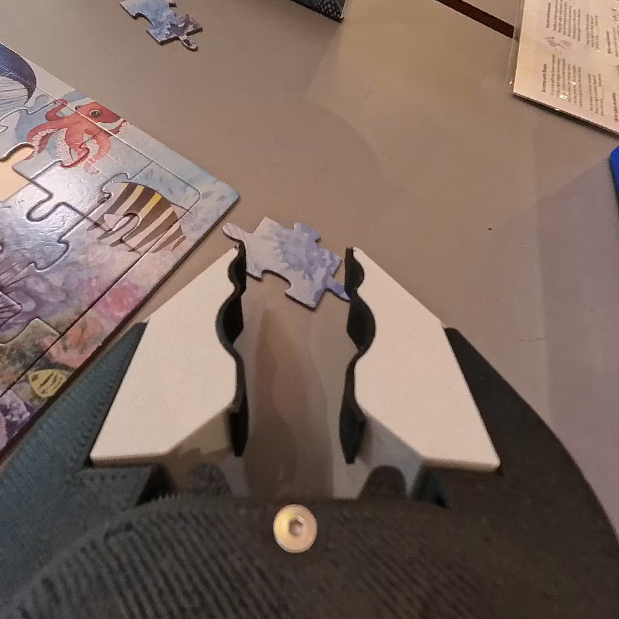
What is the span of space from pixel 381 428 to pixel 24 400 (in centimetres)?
14.2

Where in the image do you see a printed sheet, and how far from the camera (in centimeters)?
(599, 49), 30.7 centimeters

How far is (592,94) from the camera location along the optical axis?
27.8 cm

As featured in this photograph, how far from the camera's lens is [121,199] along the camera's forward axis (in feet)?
0.569

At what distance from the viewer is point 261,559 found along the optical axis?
0.162 feet

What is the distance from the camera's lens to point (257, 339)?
6.45 inches

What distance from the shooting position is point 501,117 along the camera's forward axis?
253 millimetres

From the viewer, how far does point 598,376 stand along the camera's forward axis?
0.629 feet

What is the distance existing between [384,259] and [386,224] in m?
0.023

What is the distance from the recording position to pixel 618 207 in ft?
0.789

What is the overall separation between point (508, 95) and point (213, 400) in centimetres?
31.3

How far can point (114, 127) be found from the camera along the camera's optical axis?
0.187 m

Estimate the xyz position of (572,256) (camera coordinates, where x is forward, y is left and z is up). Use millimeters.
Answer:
(218, -157, 34)

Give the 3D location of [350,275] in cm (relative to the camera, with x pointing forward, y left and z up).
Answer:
(12.8, -1.4, 1.3)

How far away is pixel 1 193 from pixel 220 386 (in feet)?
0.562
